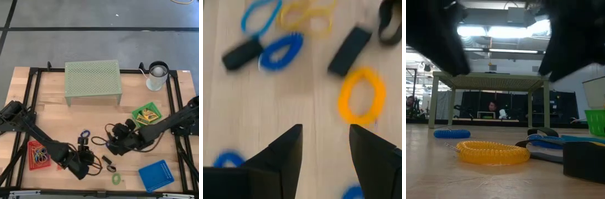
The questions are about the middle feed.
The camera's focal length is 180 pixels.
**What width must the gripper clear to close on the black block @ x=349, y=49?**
2.1 cm

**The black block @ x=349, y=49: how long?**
5.4 cm

